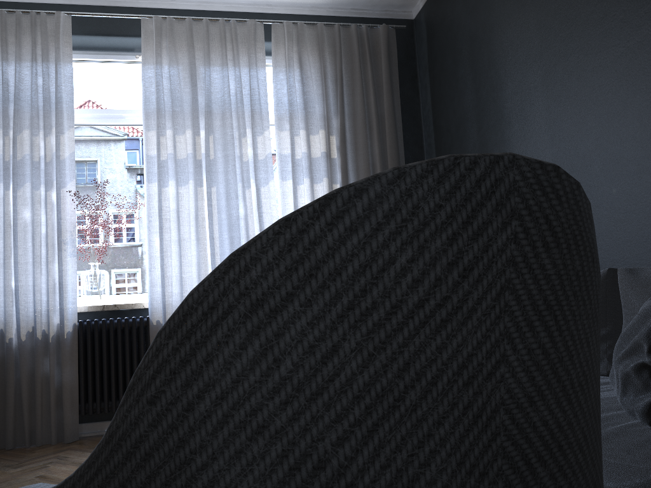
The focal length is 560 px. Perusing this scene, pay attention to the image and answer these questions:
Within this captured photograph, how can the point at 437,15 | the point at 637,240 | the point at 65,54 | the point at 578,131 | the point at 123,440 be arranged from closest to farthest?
1. the point at 123,440
2. the point at 637,240
3. the point at 578,131
4. the point at 65,54
5. the point at 437,15

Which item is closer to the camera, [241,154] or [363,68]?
[241,154]

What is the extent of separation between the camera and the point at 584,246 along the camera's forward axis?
0.44m

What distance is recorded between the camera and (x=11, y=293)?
11.4 ft

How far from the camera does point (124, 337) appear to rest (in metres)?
3.74

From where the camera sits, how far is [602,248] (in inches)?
96.5

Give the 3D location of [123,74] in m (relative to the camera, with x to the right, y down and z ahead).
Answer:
(-1.49, -1.33, 4.17)

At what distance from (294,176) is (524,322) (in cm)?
357

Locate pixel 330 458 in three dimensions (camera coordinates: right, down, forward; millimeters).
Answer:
(3, 131, 360)

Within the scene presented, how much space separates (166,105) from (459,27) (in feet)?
6.62

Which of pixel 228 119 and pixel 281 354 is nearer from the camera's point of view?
pixel 281 354

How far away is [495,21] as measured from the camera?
3246 millimetres

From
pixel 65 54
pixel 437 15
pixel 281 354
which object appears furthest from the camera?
pixel 437 15

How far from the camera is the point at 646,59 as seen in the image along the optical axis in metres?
2.16

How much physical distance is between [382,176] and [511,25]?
3.14 meters

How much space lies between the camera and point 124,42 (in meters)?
4.07

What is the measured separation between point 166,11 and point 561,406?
430 cm

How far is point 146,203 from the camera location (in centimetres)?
373

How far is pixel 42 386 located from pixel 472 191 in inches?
145

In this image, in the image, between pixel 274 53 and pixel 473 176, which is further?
pixel 274 53

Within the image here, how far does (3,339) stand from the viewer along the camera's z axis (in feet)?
11.4

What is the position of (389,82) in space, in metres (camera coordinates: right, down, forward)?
(0.47, -1.25, 4.13)

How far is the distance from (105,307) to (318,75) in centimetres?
218
